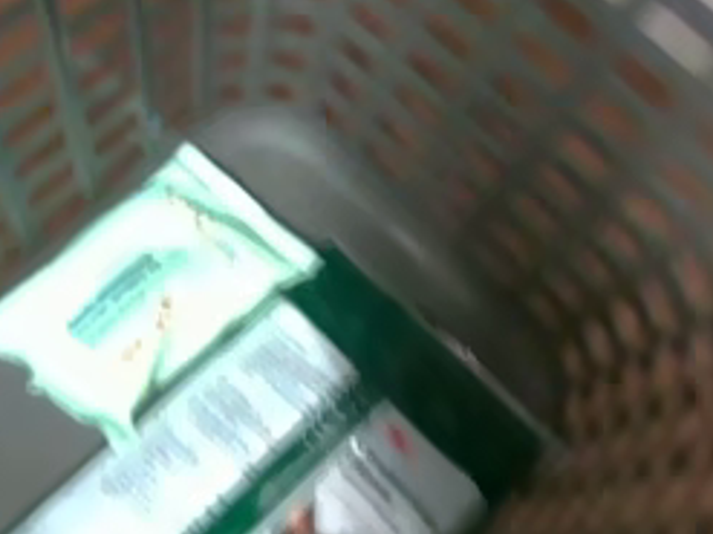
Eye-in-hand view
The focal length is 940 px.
depth gap the surface at (526, 515) vs the surface at (639, 111)	0.061 meters
nearest pick (the surface at (12, 88), the surface at (365, 434))	The surface at (12, 88)
the surface at (587, 116) distance from lens	0.346 meters
camera range to the surface at (304, 451)	0.402 meters
the surface at (134, 342) z-depth	0.411 meters
